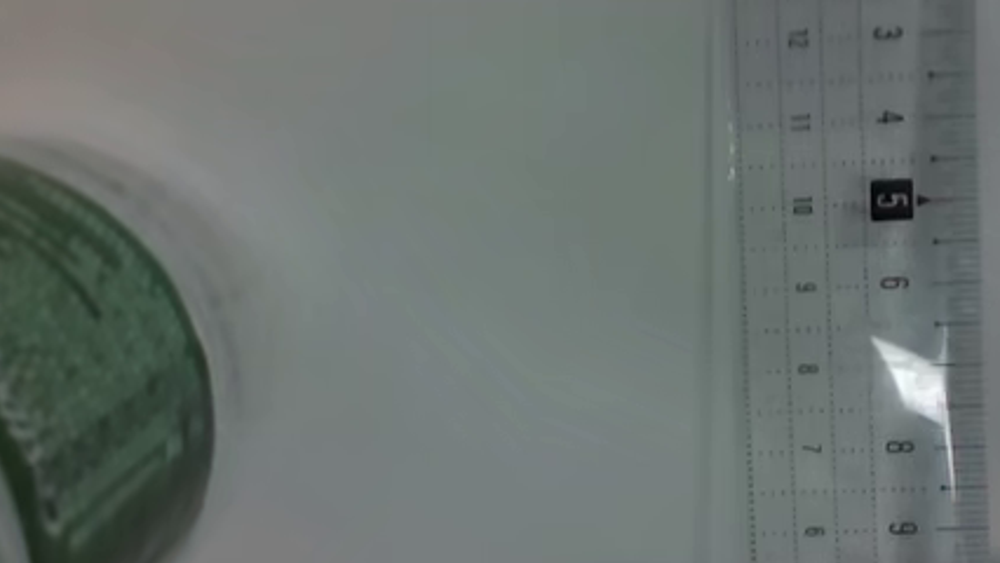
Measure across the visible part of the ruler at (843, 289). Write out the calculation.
True span ≈ 2.9 cm
Edges: (739, 293), (978, 286)
Span in the image = sqrt((978 - 739)^2 + (293 - 286)^2) = 239 px
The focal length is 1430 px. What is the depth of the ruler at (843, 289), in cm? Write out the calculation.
Distance = focal length * true span / span in the image = 1430 * 2.9 / 239 = 17.4 cm
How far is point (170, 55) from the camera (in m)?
0.176
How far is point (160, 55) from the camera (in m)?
0.176
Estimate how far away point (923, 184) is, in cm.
17.5
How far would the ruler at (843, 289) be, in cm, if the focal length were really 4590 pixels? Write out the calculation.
Distance = focal length * true span / span in the image = 4590 * 2.9 / 239 = 55.7 cm
